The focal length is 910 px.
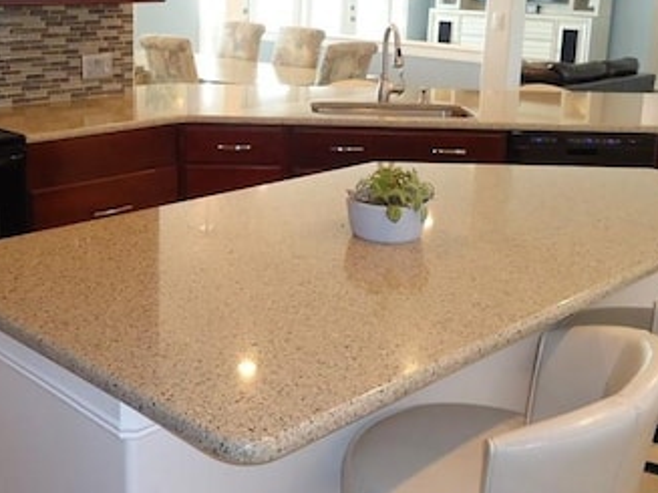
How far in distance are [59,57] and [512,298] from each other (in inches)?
110

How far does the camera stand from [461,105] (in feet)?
13.0

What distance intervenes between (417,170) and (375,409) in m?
1.46

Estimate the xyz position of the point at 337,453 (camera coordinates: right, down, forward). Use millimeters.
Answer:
(12, 394, 1797)

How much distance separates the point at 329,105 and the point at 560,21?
7.80 meters

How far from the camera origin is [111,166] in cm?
338

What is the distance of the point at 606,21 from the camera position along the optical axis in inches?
425

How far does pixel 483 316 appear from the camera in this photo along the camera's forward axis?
5.09 ft

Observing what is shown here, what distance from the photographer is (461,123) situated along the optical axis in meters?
3.64

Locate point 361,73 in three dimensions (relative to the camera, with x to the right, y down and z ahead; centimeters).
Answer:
(22, -122, 641)

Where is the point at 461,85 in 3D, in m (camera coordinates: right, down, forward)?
(1.09, -1.33, 7.60)

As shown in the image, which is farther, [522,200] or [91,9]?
[91,9]

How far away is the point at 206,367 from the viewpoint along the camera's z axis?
4.28 feet

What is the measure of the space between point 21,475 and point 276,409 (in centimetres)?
65

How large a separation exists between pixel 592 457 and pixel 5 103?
3.06 metres

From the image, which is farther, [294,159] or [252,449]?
[294,159]

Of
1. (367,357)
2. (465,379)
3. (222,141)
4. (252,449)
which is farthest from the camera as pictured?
(222,141)

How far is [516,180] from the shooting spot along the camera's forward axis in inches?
102

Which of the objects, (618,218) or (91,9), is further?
(91,9)

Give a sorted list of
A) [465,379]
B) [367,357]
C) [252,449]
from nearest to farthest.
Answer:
1. [252,449]
2. [367,357]
3. [465,379]

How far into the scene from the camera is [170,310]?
59.1 inches

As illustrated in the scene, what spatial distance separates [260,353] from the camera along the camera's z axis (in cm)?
136

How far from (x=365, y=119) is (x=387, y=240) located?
1777 millimetres
